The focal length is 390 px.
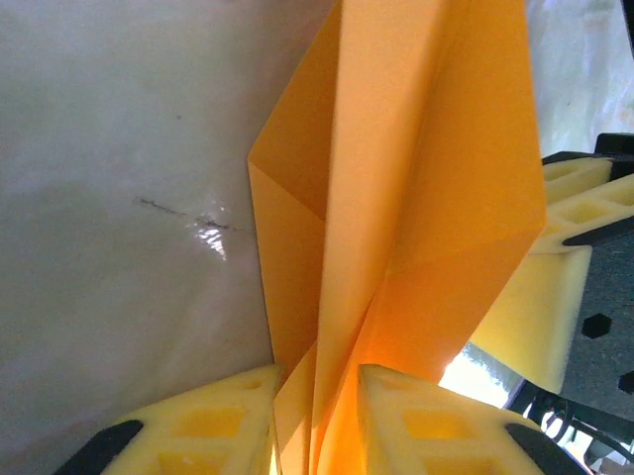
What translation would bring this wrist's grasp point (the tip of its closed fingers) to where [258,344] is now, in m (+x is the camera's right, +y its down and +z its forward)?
(-0.014, -0.006, -0.008)

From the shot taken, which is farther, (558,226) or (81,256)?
(558,226)

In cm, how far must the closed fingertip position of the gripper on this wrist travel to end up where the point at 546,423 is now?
34.1

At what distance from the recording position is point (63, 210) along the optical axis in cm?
5.4

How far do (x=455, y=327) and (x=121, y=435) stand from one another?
66 mm

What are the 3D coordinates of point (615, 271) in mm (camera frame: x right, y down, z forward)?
(59, 7, 76)

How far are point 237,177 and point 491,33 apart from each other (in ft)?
0.167

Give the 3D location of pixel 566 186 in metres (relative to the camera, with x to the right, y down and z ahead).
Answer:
(0.070, -0.014, 0.109)

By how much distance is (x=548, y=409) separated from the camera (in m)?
0.333

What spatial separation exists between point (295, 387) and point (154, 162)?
5.4 cm

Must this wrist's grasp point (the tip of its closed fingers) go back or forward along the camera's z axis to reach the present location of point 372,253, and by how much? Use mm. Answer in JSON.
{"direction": "back", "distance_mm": 19}

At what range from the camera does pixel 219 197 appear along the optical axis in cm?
7.1

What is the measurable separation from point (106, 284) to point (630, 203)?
0.367 feet

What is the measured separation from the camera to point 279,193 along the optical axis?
0.076 meters

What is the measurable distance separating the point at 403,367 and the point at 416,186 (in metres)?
0.044

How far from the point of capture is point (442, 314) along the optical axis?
0.276 ft

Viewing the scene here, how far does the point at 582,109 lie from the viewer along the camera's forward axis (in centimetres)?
22.5

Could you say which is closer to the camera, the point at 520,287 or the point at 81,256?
the point at 81,256

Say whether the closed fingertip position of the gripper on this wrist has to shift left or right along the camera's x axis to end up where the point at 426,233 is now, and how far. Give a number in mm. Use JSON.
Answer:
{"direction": "right", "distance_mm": 21}

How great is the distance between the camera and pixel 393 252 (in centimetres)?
8.4

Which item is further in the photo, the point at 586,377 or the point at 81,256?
the point at 586,377

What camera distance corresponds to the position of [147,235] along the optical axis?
63 millimetres

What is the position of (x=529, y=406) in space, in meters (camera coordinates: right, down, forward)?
(0.175, 0.140, 0.318)

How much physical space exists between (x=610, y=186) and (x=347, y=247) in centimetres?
7.3

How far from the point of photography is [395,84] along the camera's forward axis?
6.3 centimetres
